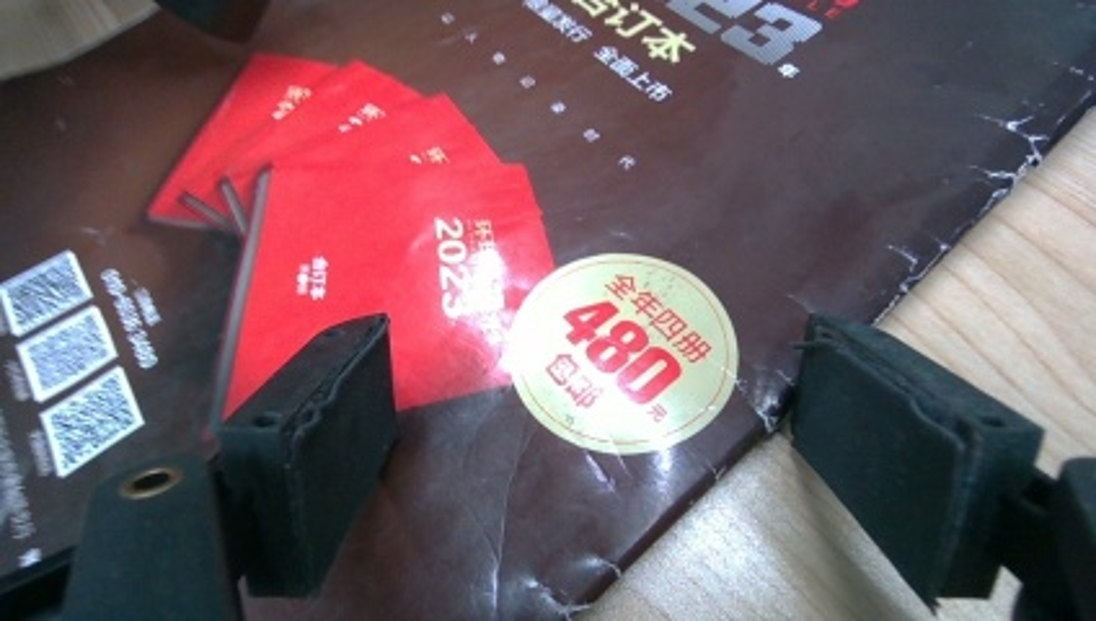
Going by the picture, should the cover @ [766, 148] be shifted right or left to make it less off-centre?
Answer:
Left
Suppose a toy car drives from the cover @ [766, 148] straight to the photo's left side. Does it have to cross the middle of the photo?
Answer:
Yes
